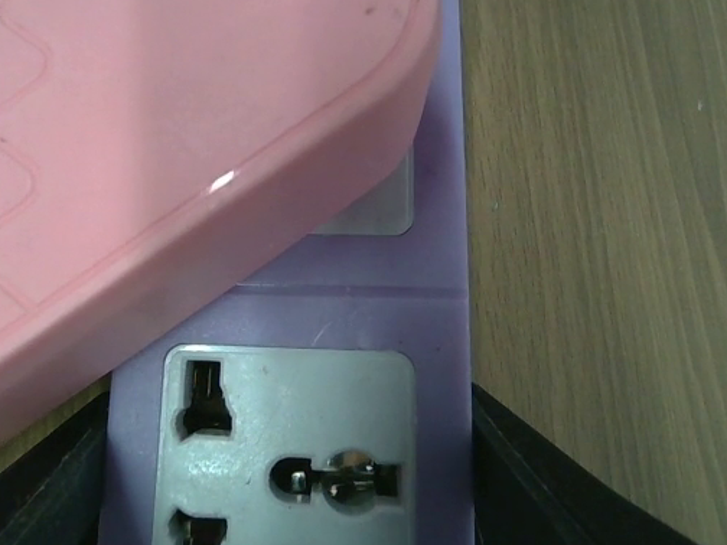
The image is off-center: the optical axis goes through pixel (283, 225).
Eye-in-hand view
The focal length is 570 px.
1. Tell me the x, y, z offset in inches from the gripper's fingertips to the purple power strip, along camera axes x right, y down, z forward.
(0.3, -0.9, -0.7)
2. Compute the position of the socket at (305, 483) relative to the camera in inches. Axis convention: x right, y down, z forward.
(0.1, 1.3, 2.9)
